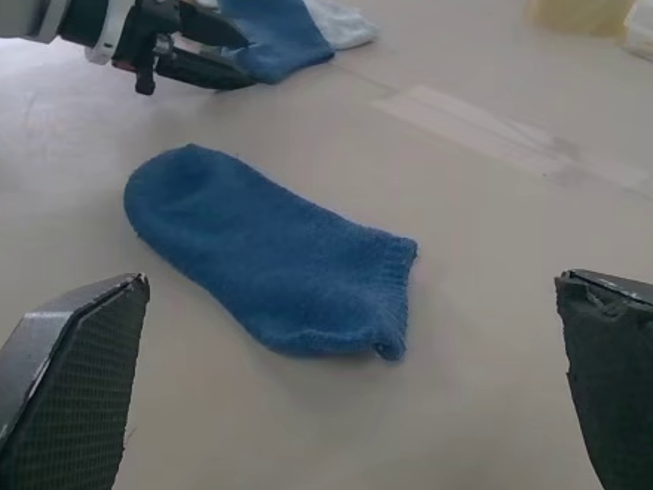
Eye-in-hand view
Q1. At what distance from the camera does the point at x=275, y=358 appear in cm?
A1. ~23.5 cm.

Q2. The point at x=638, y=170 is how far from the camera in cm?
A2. ~36.9 cm.

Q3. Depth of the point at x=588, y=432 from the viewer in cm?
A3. ~8.9 cm.

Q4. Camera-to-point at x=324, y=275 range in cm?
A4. ~26.6 cm.

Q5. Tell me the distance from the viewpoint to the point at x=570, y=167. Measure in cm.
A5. ~36.6 cm.

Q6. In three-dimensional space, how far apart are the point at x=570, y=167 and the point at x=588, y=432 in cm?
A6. ~30.9 cm.

